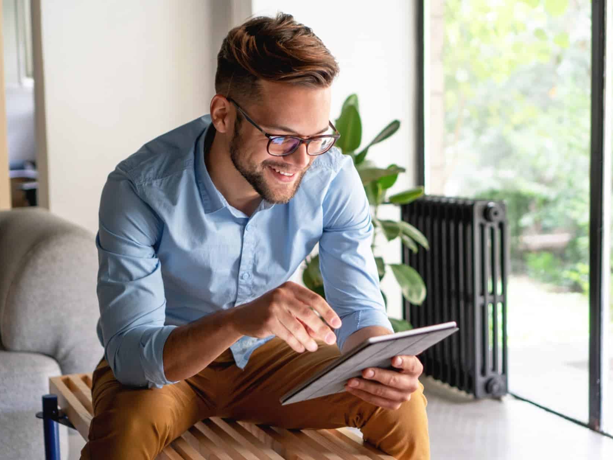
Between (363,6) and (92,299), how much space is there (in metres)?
1.78

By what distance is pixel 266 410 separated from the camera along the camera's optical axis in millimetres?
1560

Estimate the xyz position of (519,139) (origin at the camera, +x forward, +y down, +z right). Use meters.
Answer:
(3.35, -0.40, 0.94)

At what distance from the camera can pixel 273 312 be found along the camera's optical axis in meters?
1.21

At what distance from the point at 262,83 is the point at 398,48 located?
6.84ft

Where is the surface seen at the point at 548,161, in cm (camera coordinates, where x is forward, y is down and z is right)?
(320, -29, 102)

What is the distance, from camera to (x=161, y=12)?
3492 mm

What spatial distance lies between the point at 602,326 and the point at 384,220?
848 millimetres

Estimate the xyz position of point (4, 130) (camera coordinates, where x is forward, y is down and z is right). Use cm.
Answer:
(339, -44, -134)

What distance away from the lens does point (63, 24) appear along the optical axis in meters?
3.31

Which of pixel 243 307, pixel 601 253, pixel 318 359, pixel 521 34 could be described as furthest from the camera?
pixel 521 34

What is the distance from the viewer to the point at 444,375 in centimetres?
305

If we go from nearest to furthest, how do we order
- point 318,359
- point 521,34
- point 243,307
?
1. point 243,307
2. point 318,359
3. point 521,34

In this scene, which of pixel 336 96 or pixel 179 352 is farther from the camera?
pixel 336 96

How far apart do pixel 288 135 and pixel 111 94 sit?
2206mm

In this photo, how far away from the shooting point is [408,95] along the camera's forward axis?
3473 mm

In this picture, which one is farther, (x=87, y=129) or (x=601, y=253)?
(x=87, y=129)

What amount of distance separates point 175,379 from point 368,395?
0.35 metres

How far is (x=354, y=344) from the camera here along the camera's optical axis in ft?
5.05

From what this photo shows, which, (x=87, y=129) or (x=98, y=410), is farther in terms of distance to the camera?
(x=87, y=129)

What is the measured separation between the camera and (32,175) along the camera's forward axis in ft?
14.4

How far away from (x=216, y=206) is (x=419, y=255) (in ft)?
5.62

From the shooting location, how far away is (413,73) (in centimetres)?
348
